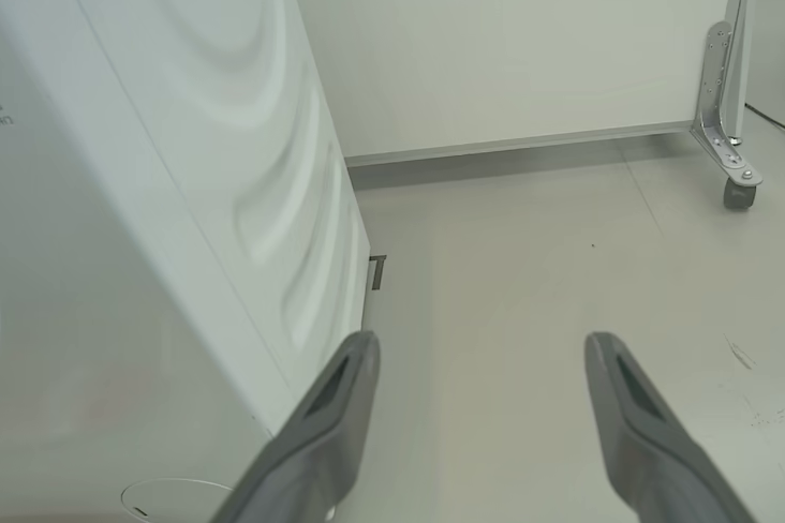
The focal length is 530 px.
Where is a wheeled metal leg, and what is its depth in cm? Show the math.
Location: (740, 191)
Edge pixels: (705, 46), (736, 209)
Size in the image = √((736 - 705)² + (209 - 46)²) = 166 px
Physical size ≈ 25.2 cm
Depth = focal length · physical size / size in the image = 530 · 25.2 / 166 = 80.5 cm
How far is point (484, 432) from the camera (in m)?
0.550
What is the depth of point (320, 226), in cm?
53.1
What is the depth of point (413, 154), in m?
0.875
